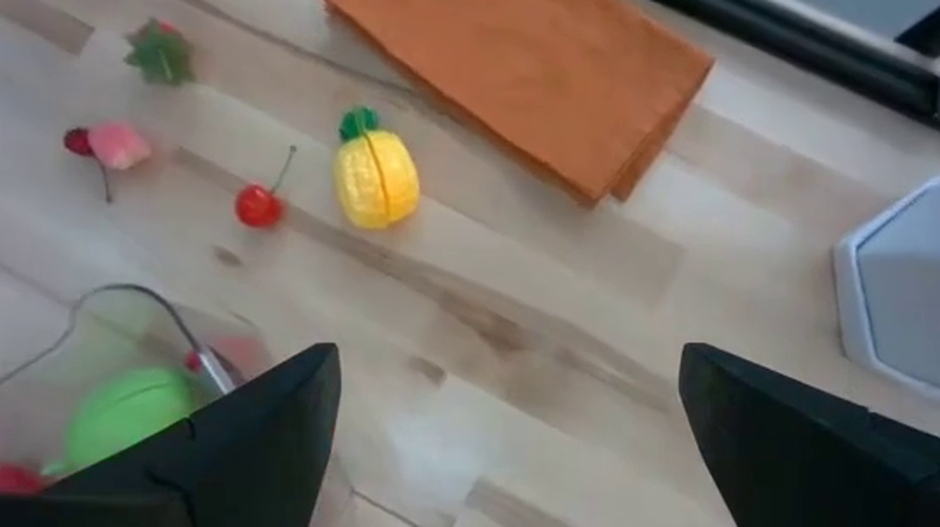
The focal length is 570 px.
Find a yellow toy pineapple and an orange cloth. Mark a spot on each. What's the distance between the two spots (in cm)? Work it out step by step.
Yellow toy pineapple: at (376, 171), depth ≈ 31.4 cm
Orange cloth: at (547, 61), depth ≈ 35.4 cm
Offset across the image ≈ 12.5 cm
Depth offset = 35.4 − 31.4 = 4.0 cm
Total distance = √(offset across the image² + depth offset²) = √(12.5² + 4.0²) = 13.1 cm
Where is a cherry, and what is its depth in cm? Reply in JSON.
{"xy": [260, 209], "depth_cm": 34.0}
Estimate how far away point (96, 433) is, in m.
0.295
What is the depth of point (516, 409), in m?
0.335
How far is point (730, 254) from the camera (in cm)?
34.5
